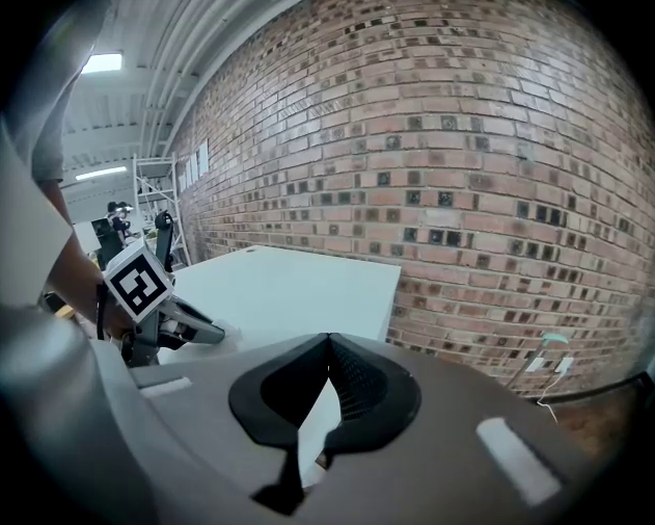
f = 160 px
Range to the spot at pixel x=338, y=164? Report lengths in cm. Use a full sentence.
From the lens, the spot at pixel x=338, y=164 is about 52 cm away.
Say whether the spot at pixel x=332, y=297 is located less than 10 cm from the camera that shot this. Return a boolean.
false
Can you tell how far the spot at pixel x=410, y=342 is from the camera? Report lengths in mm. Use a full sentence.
From the lens, the spot at pixel x=410, y=342 is about 591 mm away.
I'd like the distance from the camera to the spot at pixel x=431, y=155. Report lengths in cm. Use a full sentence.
Relative to the camera, the spot at pixel x=431, y=155 sits at a depth of 36 cm.
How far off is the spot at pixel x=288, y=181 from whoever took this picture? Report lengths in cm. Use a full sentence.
The spot at pixel x=288, y=181 has a depth from the camera of 65 cm.
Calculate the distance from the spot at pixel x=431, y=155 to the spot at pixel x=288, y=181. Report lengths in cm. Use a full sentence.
The spot at pixel x=431, y=155 and the spot at pixel x=288, y=181 sit about 57 cm from each other.
